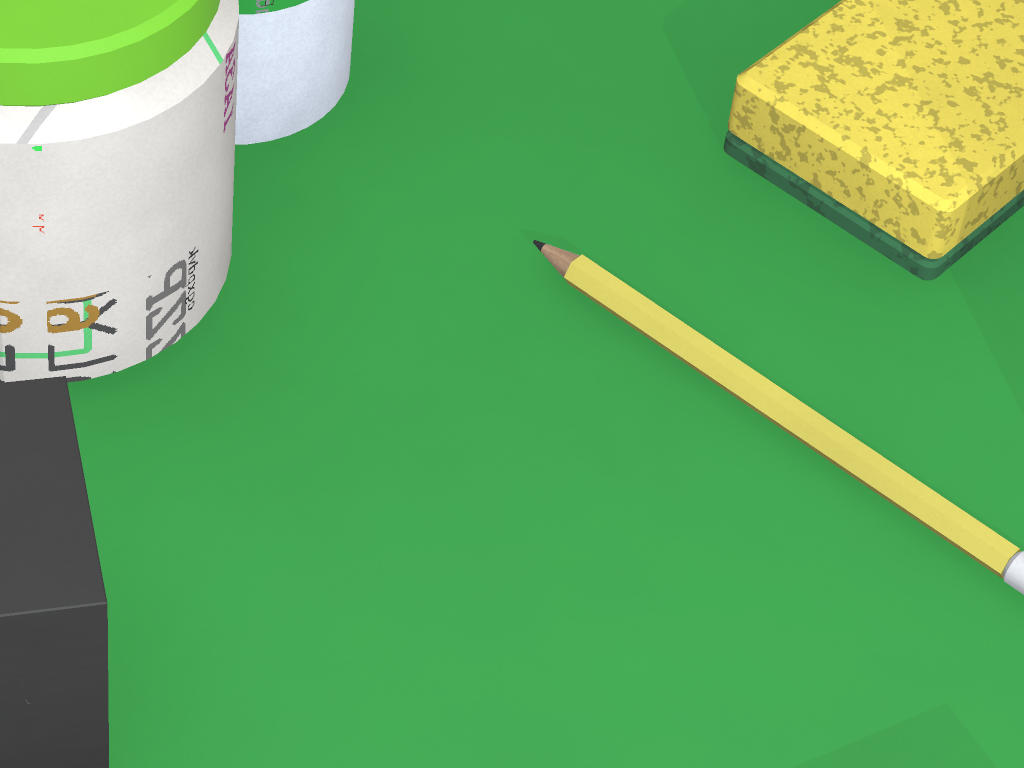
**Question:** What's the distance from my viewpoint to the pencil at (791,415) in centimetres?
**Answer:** Roughly 66.6 cm.

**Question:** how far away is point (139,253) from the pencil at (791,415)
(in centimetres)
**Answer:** Roughly 14.7 cm.

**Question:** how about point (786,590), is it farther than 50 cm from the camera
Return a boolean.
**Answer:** True

